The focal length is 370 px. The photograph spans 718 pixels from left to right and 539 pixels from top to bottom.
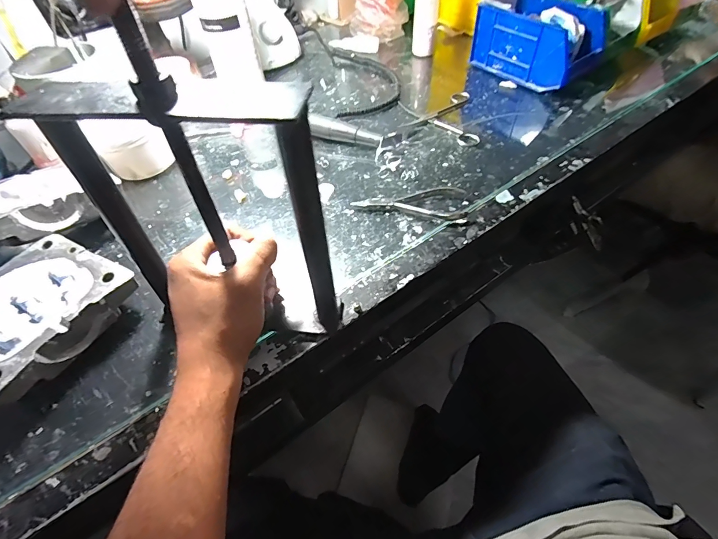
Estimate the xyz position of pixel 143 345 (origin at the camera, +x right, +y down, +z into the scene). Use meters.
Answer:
(-0.187, 0.066, 0.320)

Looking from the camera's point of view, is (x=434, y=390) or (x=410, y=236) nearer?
(x=410, y=236)

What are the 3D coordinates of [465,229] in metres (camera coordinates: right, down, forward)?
(0.113, -0.042, 0.391)

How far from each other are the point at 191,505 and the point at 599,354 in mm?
1222

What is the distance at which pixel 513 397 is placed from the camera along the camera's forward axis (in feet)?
2.128

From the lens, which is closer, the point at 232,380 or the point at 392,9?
the point at 232,380

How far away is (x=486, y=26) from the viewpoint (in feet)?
1.866

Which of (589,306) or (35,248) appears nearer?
(35,248)

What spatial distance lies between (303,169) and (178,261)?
12.7cm

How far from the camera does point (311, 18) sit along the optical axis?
77.4 cm

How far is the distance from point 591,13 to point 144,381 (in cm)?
71.0

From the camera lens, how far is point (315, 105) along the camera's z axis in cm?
56.2

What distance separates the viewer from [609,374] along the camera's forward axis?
1.069m

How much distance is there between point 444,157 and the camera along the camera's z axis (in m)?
0.471

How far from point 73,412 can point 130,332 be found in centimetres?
7.1

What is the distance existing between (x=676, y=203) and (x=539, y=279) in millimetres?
515

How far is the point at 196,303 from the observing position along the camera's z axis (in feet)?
0.846

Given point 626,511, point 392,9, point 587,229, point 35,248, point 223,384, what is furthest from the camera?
point 392,9

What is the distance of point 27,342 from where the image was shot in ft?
0.917

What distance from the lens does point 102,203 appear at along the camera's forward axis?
24.8cm

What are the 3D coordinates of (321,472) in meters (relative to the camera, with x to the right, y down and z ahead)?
(-0.093, 0.507, 0.924)

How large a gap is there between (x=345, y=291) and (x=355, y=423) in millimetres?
753

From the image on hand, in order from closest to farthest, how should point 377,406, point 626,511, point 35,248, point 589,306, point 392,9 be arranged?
point 35,248 → point 626,511 → point 392,9 → point 377,406 → point 589,306
